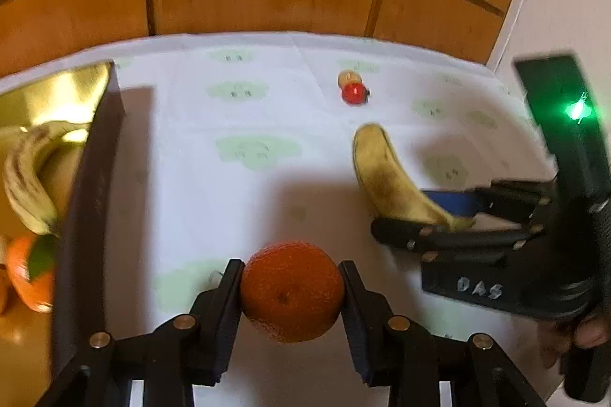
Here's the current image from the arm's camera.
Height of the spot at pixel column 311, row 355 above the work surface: 0.000 m
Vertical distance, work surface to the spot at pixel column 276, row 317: 0.059 m
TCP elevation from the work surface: 0.034 m
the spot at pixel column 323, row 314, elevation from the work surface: 0.060 m
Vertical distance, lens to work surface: 0.153 m
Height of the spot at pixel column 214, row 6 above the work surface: 0.046 m
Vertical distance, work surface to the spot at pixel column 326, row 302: 0.062 m
